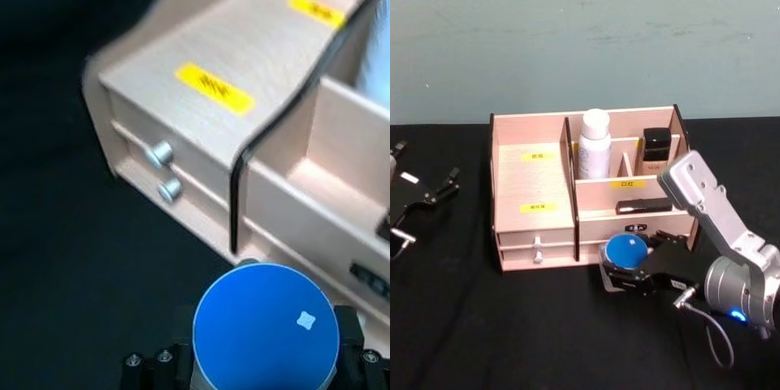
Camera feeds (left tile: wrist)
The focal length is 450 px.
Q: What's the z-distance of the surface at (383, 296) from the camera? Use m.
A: Approx. 0.196 m
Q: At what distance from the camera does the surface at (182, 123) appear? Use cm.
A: Approx. 23.8 cm
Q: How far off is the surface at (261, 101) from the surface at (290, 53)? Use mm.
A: Approx. 47 mm
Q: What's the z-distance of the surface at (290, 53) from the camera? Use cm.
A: Approx. 26.8 cm
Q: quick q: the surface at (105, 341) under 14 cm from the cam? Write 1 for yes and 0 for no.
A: 0
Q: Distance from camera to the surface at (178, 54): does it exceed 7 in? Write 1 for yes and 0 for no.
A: 1
